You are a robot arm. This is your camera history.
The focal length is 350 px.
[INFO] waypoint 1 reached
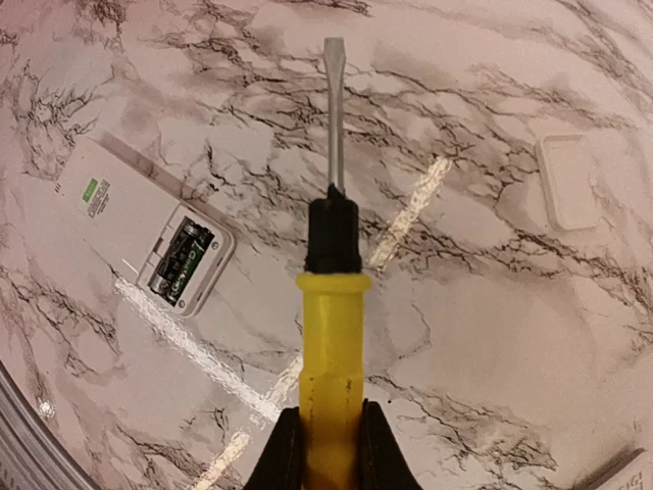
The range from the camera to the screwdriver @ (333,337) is 84mm.
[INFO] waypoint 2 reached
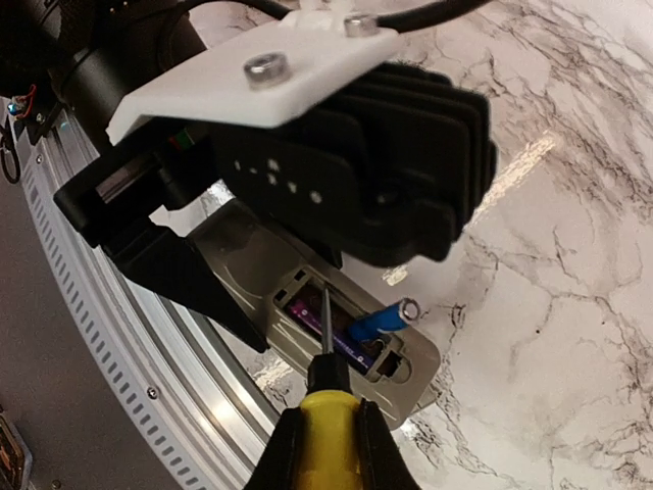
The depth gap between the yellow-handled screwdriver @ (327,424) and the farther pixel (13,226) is 232mm.
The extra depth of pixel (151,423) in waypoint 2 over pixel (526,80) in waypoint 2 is 72mm.
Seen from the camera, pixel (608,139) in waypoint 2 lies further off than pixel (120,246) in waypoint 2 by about 63mm.
